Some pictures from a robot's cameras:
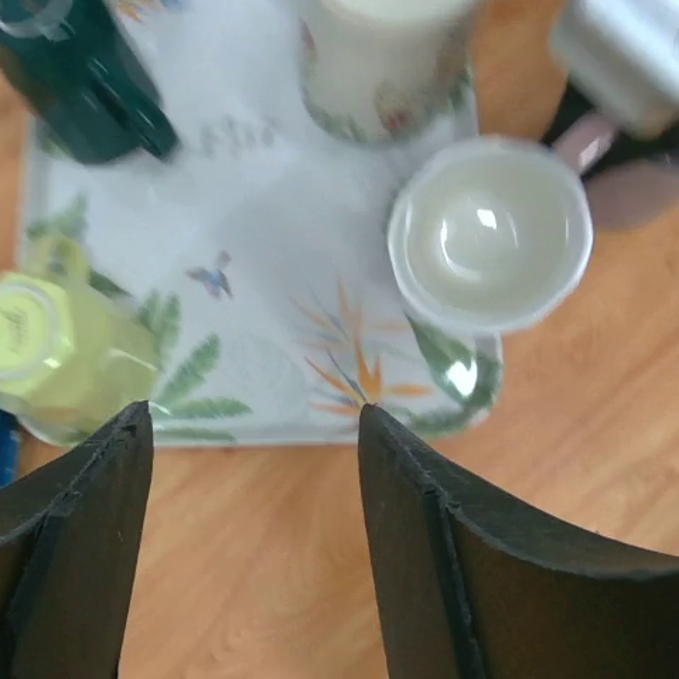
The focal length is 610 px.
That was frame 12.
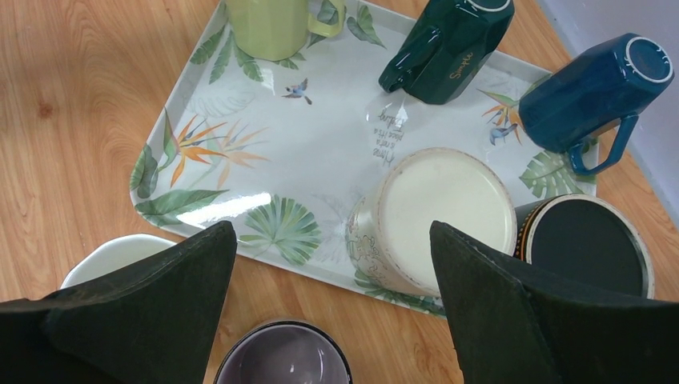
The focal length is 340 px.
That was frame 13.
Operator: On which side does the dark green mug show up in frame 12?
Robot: Left.
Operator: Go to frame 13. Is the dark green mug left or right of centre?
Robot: Right.
